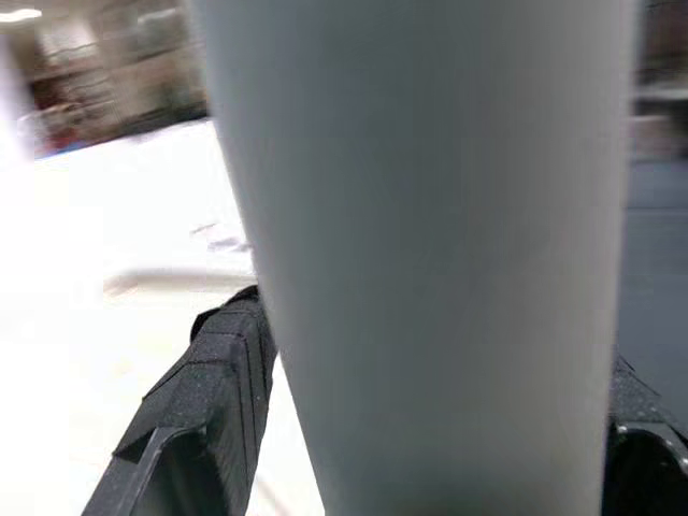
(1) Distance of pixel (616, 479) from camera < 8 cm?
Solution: Yes
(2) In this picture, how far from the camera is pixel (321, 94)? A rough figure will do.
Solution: 4 cm
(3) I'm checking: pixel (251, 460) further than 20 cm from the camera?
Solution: No
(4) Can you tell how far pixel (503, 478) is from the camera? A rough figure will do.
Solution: 6 cm
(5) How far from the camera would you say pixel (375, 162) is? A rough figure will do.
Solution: 4 cm
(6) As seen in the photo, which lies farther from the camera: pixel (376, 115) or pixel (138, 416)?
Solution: Pixel (138, 416)
